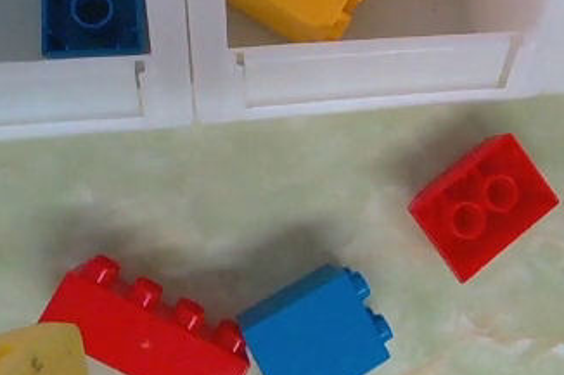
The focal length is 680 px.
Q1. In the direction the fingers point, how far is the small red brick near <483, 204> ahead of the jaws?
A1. 12.8 centimetres

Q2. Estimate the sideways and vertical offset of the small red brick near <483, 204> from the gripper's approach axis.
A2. 5.2 centimetres to the right, 7.8 centimetres down

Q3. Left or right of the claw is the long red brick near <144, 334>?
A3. left

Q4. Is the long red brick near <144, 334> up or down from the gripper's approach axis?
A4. down

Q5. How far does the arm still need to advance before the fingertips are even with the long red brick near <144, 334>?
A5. 7.7 centimetres

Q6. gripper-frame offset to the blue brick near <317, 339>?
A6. 0.6 centimetres to the left, 9.8 centimetres down, 8.3 centimetres forward

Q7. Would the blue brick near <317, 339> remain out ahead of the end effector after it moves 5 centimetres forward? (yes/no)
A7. yes

